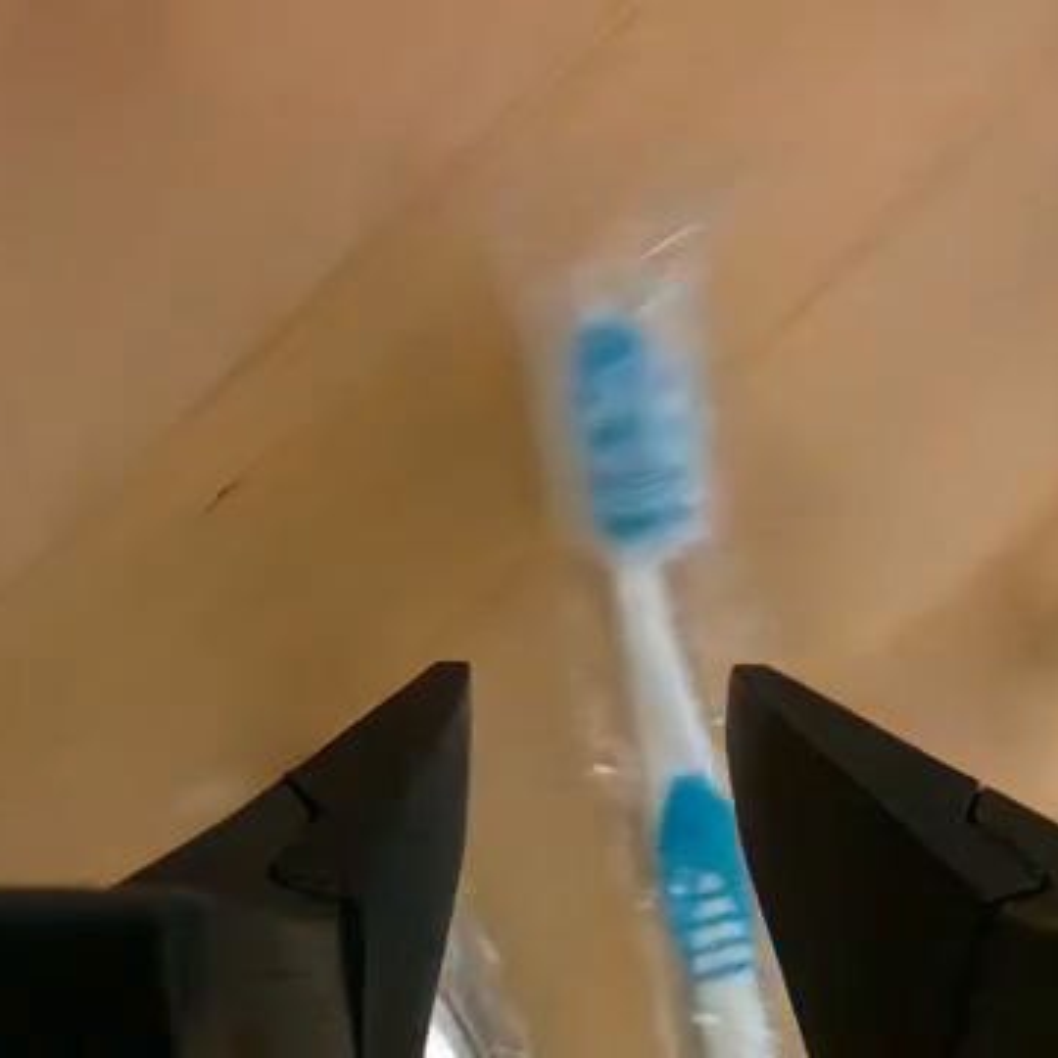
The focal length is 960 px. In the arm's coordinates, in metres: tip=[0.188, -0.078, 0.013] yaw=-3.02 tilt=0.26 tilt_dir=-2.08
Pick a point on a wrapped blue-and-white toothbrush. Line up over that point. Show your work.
Wrapped blue-and-white toothbrush: at (633, 559)
Going straight down, the gripper lands at: (550, 645)
Gap right in the image: about 0.013 m
Gap up in the image: about 0.013 m
Image right, in the arm's axes = (cos(yaw), sin(yaw)) = (cos(-3.02), sin(-3.02)) = (-0.993, -0.121)
Image up, in the arm's axes = (-sin(yaw), cos(yaw)) = (0.121, -0.993)
Move = gap right * image right + gap up * image up = 0.013 * (-0.993, -0.121) + 0.013 * (0.121, -0.993) = (-0.011, -0.014) m
New position = tip + move = (0.188, -0.078) + (-0.011, -0.014) = (0.177, -0.092) m
Distance to move = sqrt((-0.011)^2 + (-0.014)^2) = 0.018 m
Lined up before moving (within 0.02 m)? 0.018 < 0.02, so yes
